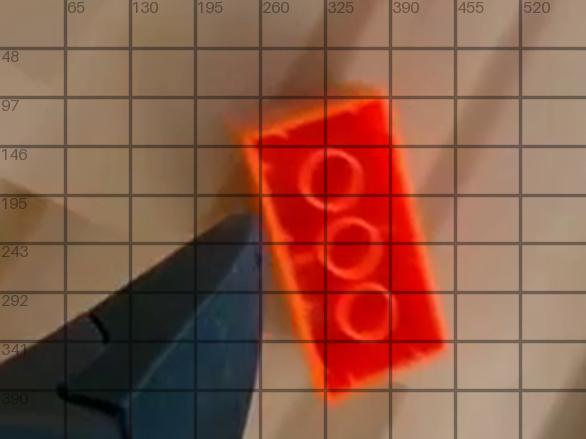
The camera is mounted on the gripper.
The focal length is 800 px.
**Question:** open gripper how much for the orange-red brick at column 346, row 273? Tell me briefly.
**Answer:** Best guess: 3.3 centimeters.

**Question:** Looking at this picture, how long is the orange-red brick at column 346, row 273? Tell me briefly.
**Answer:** 6.6 centimeters.

